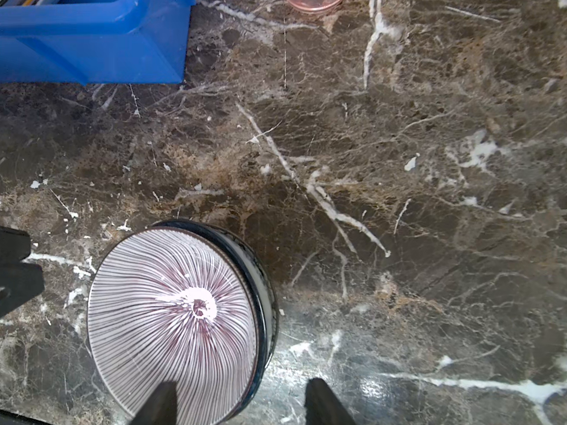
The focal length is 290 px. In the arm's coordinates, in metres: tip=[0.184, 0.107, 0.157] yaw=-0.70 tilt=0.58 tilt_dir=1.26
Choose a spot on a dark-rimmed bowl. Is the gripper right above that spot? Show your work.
Dark-rimmed bowl: pixel (260, 283)
Where the gripper would land: (265, 341)
Error right in the picture ≈ -0.004 m
Error up in the picture ≈ 0.027 m
Picture right, in the arm's axes = (cos(yaw), sin(yaw)) = (cos(-0.70), sin(-0.70)) = (0.765, -0.644)
Picture up, in the arm's axes = (-sin(yaw), cos(yaw)) = (0.644, 0.765)
Move = error right * picture right + error up * picture up = -0.004 * (0.765, -0.644) + 0.027 * (0.644, 0.765) = (0.014, 0.023) m
Target = tip + move = (0.184, 0.107) + (0.014, 0.023) = (0.198, 0.130) m
Distance to move = sqrt(0.014^2 + 0.023^2) = 0.027 m
Lined up (within 0.02 m)? 0.027 >= 0.02, so no
